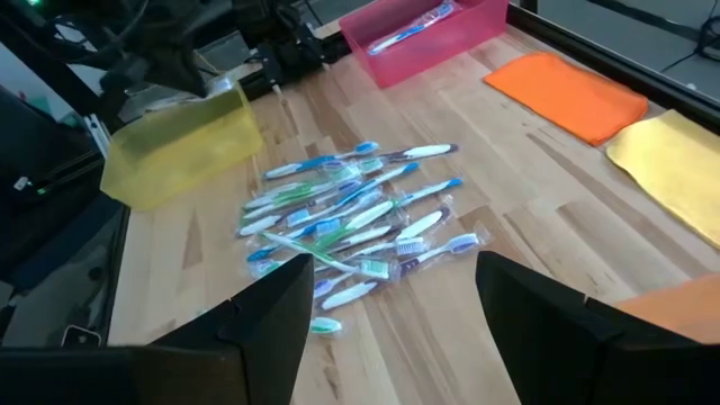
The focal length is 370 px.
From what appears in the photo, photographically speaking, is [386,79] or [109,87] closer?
[109,87]

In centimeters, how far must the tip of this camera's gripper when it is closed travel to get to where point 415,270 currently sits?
27.8

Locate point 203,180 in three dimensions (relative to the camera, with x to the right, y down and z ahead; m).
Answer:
(-0.270, -0.036, 0.598)

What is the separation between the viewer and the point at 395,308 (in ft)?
1.19

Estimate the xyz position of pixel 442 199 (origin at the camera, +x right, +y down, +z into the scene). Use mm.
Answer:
(90, -3, 429)

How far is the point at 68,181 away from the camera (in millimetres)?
720

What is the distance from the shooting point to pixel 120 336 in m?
0.44

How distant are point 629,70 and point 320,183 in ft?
1.38

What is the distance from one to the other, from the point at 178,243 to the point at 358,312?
0.31 m

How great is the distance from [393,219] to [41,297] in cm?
144.5

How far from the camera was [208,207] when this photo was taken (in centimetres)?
55.0

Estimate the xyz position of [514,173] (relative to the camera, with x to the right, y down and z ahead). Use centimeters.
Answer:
(17.2, -3.3, 42.2)

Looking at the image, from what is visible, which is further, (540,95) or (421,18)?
(421,18)

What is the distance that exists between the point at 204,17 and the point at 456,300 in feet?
3.24

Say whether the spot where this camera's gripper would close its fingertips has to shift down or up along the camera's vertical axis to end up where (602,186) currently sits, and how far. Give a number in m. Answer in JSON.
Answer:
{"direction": "up", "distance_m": 0.036}

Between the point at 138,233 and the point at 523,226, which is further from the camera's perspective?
the point at 138,233

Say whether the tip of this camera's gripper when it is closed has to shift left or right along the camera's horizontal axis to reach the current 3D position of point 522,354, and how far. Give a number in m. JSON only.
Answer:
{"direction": "right", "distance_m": 0.024}

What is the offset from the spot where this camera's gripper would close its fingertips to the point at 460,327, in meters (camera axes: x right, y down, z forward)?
(0.075, 0.096, 0.222)

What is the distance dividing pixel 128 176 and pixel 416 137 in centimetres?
46.0

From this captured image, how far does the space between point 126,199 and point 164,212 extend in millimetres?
61

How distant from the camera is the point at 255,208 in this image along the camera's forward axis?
1.682 feet

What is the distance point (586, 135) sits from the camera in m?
0.42

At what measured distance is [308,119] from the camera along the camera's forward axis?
0.62m

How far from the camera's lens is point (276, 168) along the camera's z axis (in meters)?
0.56

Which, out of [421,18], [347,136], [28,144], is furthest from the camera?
[28,144]

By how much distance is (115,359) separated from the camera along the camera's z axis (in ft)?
0.11

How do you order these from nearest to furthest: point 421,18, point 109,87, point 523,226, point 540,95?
point 523,226, point 109,87, point 540,95, point 421,18
